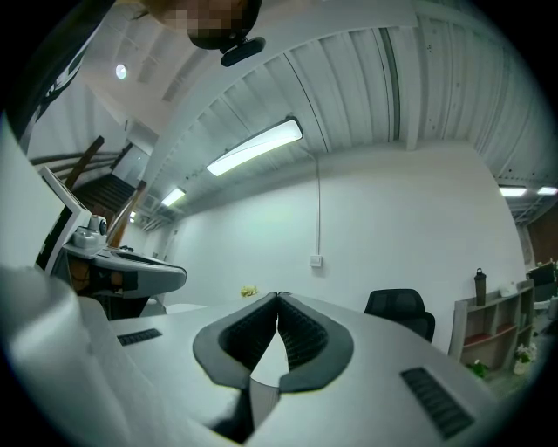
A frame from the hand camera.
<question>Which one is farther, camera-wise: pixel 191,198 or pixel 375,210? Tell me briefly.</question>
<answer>Pixel 191,198, I'd say.</answer>
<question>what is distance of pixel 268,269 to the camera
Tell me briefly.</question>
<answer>I'd say 1.07 m.</answer>
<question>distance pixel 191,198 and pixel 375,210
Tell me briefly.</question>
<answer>I get 3.20 m.</answer>
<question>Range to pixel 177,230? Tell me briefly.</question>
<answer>The camera is 2.59 m from pixel 177,230.</answer>
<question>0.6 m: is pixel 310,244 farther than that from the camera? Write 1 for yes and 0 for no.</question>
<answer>1</answer>
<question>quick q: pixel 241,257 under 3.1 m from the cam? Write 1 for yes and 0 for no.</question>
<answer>1</answer>
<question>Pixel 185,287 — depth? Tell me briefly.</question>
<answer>About 1.58 m from the camera.</answer>
